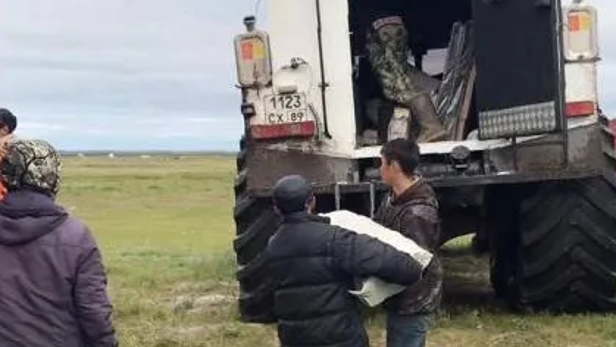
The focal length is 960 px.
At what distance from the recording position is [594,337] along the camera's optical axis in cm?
617

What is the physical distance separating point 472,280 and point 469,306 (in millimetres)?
1915

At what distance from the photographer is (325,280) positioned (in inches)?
162

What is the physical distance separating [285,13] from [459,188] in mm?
1740

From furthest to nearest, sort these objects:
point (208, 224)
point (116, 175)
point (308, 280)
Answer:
point (116, 175)
point (208, 224)
point (308, 280)

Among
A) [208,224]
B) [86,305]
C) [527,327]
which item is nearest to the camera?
[86,305]

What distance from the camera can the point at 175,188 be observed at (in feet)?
132

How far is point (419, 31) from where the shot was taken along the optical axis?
31.8ft

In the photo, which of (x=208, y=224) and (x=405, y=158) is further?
(x=208, y=224)

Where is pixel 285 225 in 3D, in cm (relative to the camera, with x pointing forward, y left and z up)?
(421, 10, -23)

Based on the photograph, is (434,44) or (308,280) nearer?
(308,280)

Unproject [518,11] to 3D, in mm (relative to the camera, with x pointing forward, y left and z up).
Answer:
(6293, -1387, 1071)

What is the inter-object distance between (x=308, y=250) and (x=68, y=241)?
113 cm

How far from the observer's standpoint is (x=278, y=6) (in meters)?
6.83

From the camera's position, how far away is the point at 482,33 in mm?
6630

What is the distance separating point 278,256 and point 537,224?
302 cm

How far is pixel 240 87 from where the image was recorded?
22.3 ft

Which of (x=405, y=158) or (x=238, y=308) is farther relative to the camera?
(x=238, y=308)

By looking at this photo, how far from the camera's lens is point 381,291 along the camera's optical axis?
418 centimetres

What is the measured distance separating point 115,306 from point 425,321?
3849mm

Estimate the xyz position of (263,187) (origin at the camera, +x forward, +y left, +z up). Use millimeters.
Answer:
(6718, 307, -99)

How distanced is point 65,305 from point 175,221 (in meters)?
20.7

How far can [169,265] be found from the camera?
36.4ft
